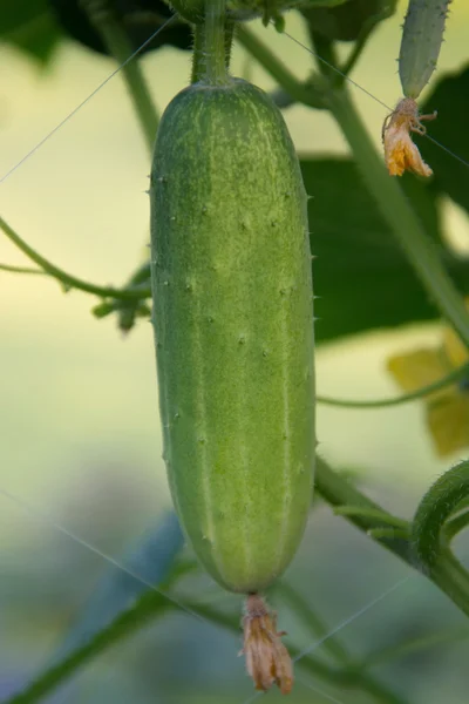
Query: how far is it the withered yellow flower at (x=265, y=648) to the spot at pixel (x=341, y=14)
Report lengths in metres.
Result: ~0.189m
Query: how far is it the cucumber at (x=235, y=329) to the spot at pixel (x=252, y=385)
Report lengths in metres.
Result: ~0.016m
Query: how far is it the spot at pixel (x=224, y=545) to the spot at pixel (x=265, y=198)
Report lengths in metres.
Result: ~0.090m
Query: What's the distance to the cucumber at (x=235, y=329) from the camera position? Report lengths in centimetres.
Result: Approximately 40.2cm.
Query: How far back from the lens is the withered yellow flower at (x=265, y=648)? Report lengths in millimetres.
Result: Maybe 414mm.
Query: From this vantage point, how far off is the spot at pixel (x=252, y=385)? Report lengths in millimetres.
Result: Its depth is about 408mm.
